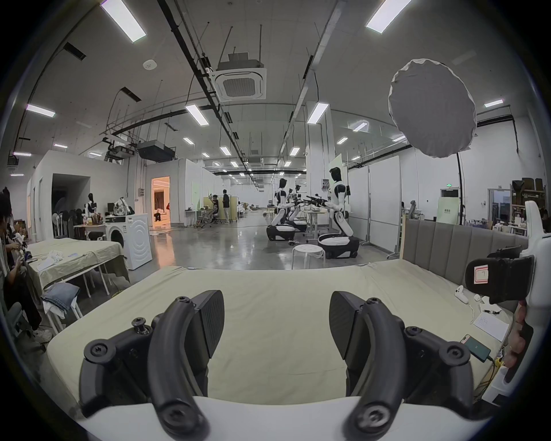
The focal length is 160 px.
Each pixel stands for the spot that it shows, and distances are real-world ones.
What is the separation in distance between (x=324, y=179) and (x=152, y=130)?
26.710 feet

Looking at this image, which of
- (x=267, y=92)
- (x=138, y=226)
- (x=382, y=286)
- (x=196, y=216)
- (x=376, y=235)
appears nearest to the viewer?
(x=382, y=286)

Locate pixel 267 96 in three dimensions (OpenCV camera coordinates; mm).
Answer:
(-344, -4899, 5149)

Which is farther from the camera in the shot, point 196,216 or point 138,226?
point 196,216

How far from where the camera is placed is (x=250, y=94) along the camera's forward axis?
2.750 metres

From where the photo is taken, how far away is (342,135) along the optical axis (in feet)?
25.083

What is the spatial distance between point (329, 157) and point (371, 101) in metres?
3.208

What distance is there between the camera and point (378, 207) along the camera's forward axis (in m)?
2.930

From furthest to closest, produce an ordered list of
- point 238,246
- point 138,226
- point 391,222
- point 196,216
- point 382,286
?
point 196,216 → point 238,246 → point 391,222 → point 138,226 → point 382,286

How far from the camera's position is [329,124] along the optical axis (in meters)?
5.828

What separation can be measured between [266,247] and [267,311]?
3.073 meters

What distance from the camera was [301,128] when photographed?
22.476ft

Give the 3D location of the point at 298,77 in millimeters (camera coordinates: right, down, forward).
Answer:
(760, -4792, 4025)

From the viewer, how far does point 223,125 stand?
15.465 feet

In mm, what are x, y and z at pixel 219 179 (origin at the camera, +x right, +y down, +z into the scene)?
(-2854, -2120, 7850)

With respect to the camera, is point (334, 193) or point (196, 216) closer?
point (334, 193)

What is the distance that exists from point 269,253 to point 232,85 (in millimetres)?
3459

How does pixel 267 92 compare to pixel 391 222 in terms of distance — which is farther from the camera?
pixel 267 92

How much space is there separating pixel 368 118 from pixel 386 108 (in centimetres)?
137.2

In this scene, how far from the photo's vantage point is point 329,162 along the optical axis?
19.719ft

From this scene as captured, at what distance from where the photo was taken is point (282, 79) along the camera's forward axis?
413.1 cm

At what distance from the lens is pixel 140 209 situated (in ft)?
18.958

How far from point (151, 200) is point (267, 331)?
8334 millimetres
